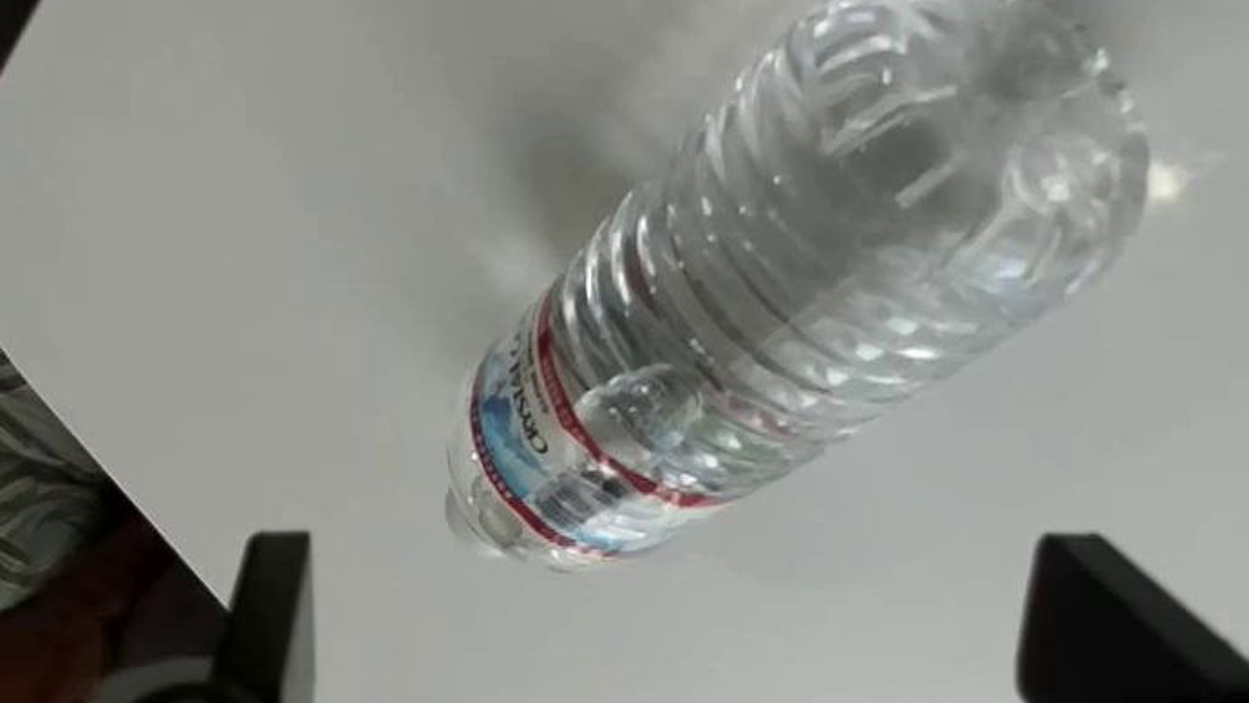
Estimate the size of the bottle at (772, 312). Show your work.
Real span ≈ 16.1 cm
Endpoints: (514, 556), (1075, 27)
Apparent span = √((1075 − 514)² + (556 − 27)²) = 771 px
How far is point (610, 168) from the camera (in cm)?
31.4
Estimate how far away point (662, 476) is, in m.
0.274
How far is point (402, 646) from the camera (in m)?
0.524
